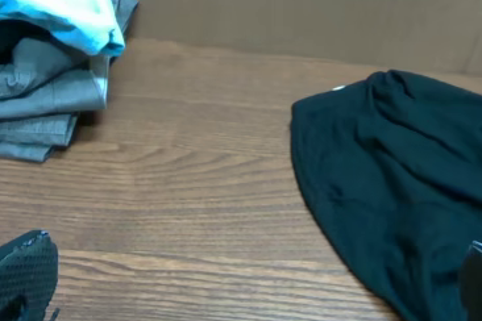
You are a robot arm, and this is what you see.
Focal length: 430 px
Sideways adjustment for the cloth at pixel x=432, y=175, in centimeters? I'd say 15.5 cm to the right.
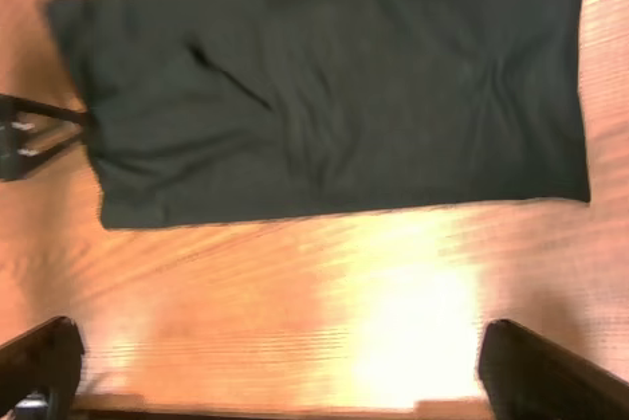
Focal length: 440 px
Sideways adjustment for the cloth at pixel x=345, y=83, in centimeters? I'd say 4.6 cm to the right.
